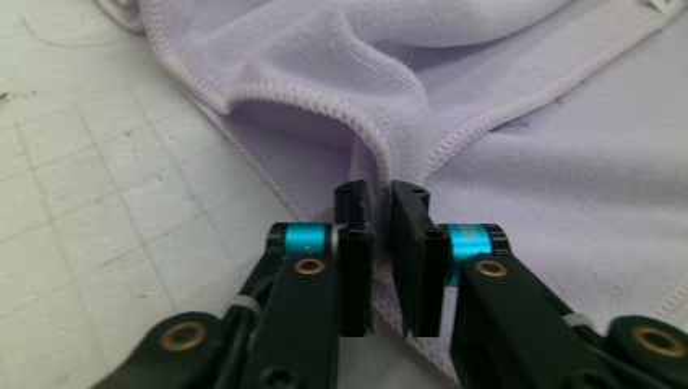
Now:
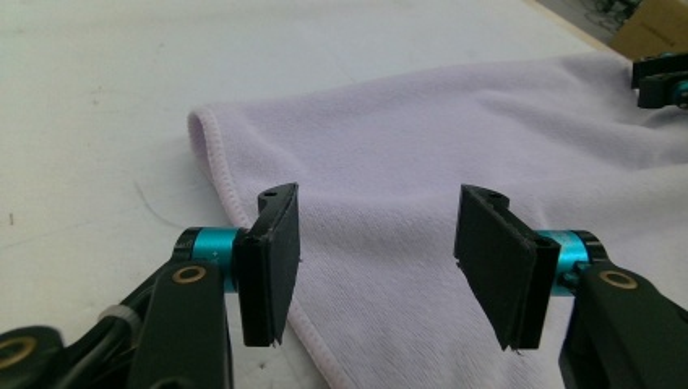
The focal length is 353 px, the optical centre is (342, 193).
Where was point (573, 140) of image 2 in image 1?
out of view
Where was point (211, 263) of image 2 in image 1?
on the gripper
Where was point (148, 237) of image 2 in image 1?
[30, 53]
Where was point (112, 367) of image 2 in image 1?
on the gripper
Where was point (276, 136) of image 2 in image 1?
out of view
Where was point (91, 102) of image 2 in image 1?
out of view
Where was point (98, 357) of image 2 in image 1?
on the gripper
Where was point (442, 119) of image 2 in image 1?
out of view
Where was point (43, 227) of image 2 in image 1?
out of view
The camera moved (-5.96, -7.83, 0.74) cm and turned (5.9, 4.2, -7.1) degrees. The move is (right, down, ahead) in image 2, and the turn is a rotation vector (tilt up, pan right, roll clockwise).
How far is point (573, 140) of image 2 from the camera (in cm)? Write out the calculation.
Same point in image 1: out of view, so can't triangulate
Estimated depth: about 25.8 cm
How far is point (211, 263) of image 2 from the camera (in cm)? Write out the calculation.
Same point in image 1: it moves with the camera, so can't triangulate
Estimated depth: about 7.3 cm
